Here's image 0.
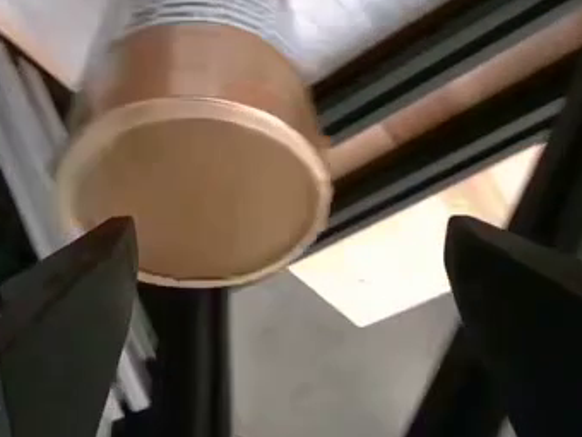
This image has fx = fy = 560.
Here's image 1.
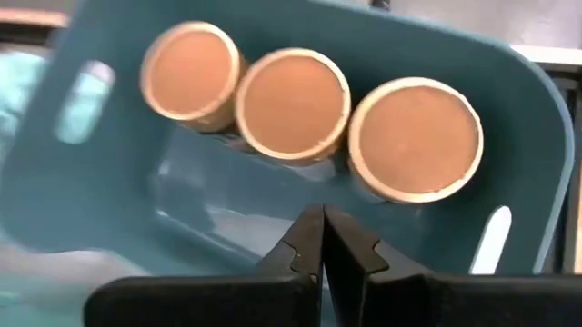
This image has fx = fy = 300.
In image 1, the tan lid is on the right.
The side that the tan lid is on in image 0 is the left.
